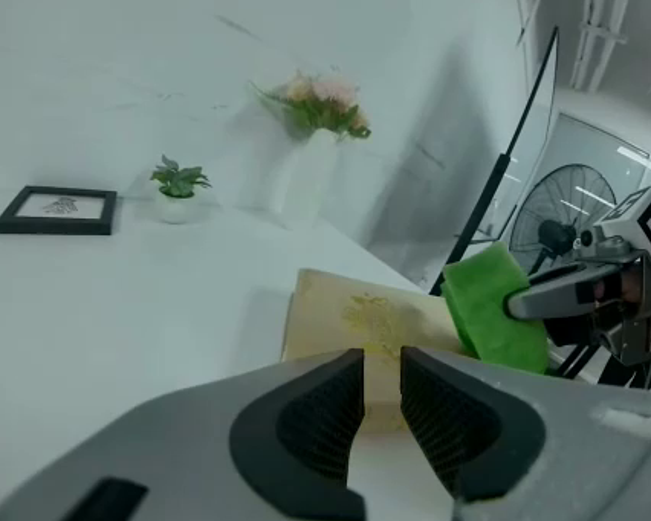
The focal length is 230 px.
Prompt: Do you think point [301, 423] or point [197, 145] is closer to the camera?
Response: That would be point [301, 423].

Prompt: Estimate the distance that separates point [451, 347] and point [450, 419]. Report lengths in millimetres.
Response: approx 170 millimetres

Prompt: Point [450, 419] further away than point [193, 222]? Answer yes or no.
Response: no

